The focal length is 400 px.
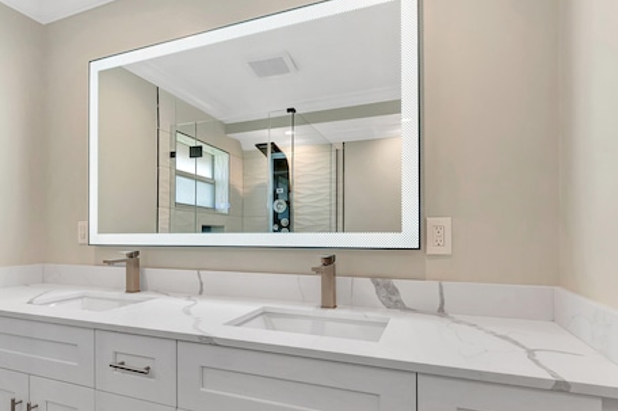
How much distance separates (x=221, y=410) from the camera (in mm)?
1015

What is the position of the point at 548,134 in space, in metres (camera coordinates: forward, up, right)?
(1.38, 0.21, 0.74)

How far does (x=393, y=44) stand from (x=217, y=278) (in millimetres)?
1133

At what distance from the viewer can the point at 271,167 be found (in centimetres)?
161

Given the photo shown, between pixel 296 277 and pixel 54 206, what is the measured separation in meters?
1.43

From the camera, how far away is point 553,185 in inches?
53.7

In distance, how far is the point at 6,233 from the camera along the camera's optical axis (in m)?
1.84

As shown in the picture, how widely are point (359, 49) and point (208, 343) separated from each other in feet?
3.83

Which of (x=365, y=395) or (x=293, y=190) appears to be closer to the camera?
(x=365, y=395)

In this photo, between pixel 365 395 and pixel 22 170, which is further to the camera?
pixel 22 170

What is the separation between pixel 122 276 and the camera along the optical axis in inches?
73.0

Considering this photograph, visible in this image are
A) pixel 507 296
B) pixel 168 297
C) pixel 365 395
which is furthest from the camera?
pixel 168 297

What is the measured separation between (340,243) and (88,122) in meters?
1.45

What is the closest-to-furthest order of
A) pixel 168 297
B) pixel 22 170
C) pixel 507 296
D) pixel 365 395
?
pixel 365 395, pixel 507 296, pixel 168 297, pixel 22 170

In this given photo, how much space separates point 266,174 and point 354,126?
38 cm

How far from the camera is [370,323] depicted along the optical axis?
1326mm

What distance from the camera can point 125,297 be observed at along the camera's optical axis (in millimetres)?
1667

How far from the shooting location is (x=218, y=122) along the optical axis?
1.71 meters

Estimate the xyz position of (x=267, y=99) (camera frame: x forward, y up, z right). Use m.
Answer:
(1.64, 0.42, -0.17)

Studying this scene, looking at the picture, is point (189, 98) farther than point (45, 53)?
No

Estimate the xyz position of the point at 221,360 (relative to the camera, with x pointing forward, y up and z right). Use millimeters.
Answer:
(1034, -417, -237)

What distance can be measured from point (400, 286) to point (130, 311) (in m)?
0.96

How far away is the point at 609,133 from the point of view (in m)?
1.06
